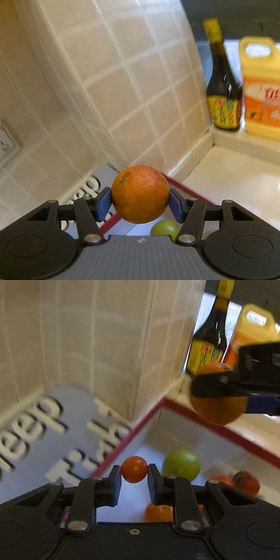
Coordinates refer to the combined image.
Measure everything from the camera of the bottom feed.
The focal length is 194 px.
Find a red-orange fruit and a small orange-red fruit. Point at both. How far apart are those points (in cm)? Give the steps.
Red-orange fruit: pixel (246, 482), depth: about 22.2 cm
Small orange-red fruit: pixel (134, 469), depth: about 13.6 cm
Difference in the image plane: about 16.1 cm
Depth difference = 22.2 - 13.6 = 8.6 cm
Straight-line distance = sqrt(difference in the image plane^2 + depth difference^2) = sqrt(16.1^2 + 8.6^2) = 18.3 cm
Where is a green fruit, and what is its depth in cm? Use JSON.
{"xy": [181, 464], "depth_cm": 23.0}
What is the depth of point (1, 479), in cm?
21.0
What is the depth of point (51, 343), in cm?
27.6
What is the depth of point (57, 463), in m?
0.249
